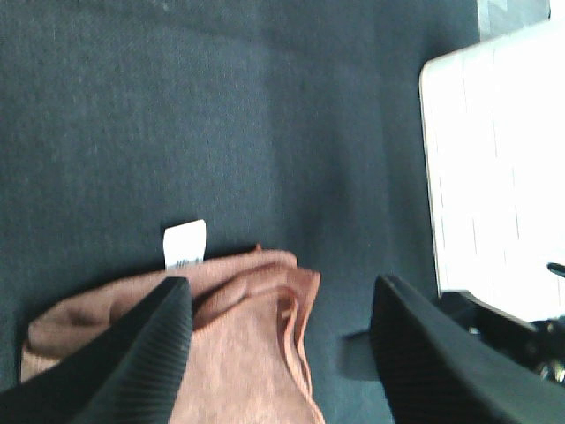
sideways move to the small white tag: left by 2in
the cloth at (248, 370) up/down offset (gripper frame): down by 5in
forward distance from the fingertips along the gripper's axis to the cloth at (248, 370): 5in
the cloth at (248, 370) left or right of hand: left
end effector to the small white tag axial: 5in
